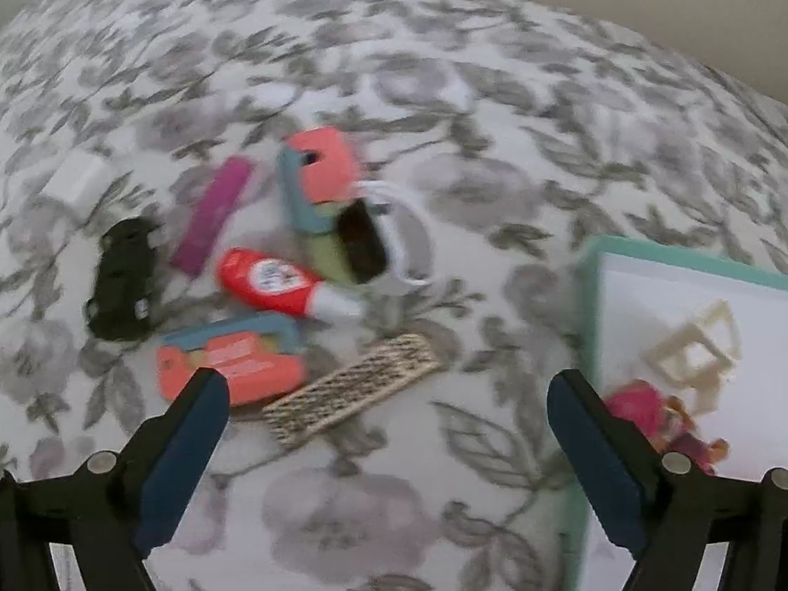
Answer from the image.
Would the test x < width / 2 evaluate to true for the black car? yes
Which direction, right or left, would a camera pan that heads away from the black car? right
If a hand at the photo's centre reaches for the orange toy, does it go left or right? left
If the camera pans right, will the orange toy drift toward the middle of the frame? no
